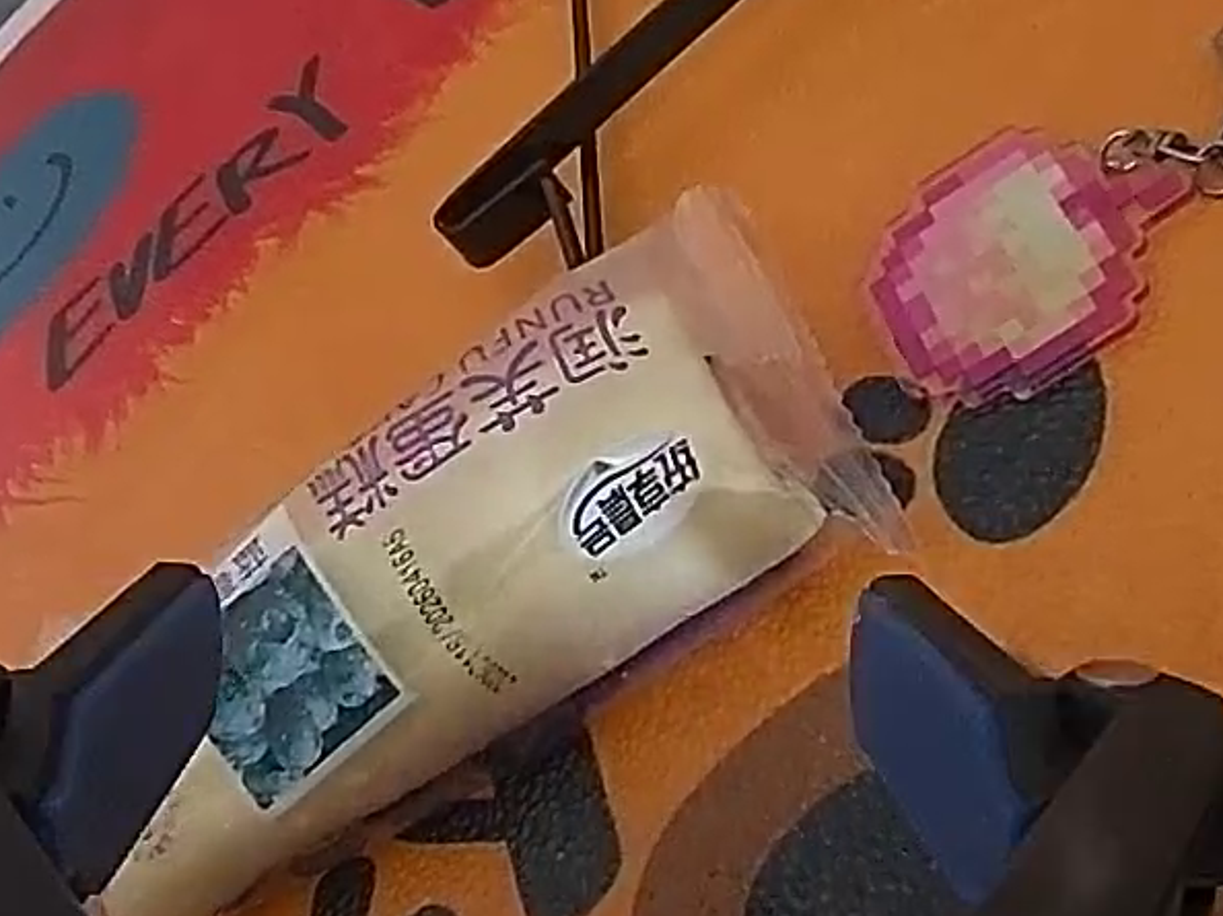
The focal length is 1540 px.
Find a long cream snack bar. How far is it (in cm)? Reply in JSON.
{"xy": [482, 519], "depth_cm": 18.5}
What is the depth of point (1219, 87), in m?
0.196
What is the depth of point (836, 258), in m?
0.220
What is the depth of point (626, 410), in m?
0.184
